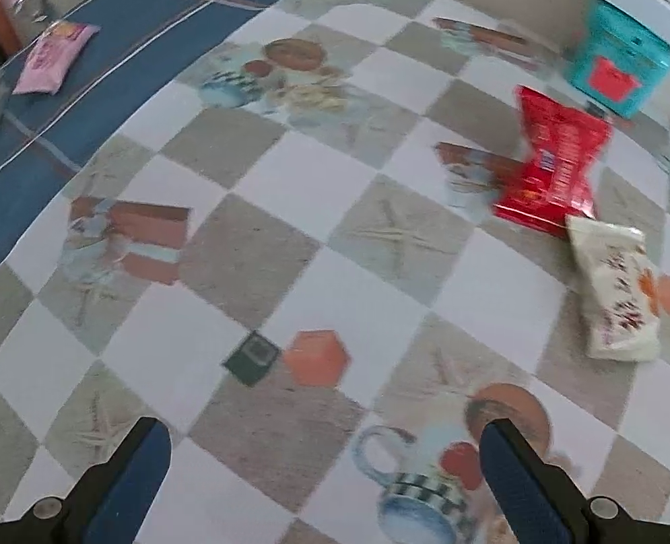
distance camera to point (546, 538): 0.064 metres
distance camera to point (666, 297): 0.218 metres
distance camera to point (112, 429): 0.179 metres
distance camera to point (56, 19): 0.292 metres
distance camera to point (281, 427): 0.184 metres
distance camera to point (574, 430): 0.184 metres
